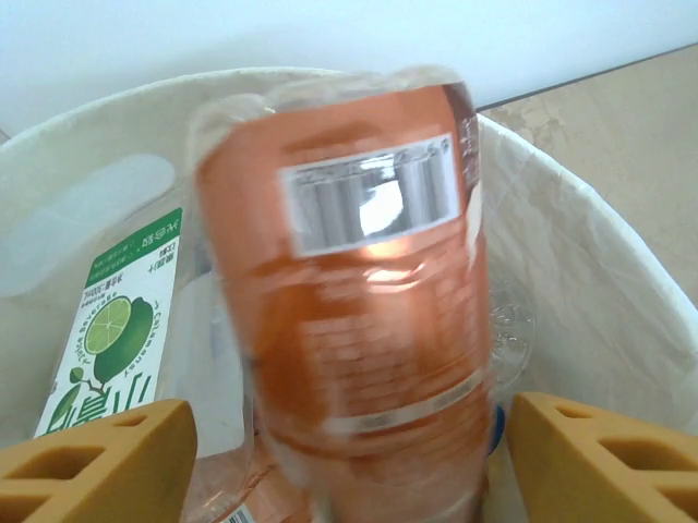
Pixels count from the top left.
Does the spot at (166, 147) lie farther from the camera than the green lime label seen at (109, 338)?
Yes
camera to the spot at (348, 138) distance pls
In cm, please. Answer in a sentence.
The estimated depth of the spot at (348, 138) from the camera is 7.2 centimetres.
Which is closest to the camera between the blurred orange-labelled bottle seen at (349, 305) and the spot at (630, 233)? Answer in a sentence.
Of the two, the blurred orange-labelled bottle seen at (349, 305) and the spot at (630, 233), the one nearest the camera is the blurred orange-labelled bottle seen at (349, 305).
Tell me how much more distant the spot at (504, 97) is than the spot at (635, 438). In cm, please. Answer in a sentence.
With the spot at (635, 438) set to zero depth, the spot at (504, 97) sits at 47.8 centimetres.
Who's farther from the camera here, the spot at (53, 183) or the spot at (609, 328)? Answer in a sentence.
Of the pair the spot at (53, 183) and the spot at (609, 328), the one farther out is the spot at (53, 183).
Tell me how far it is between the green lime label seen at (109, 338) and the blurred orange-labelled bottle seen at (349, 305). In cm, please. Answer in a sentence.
A string stretched from the green lime label seen at (109, 338) to the blurred orange-labelled bottle seen at (349, 305) would measure 11.1 centimetres.
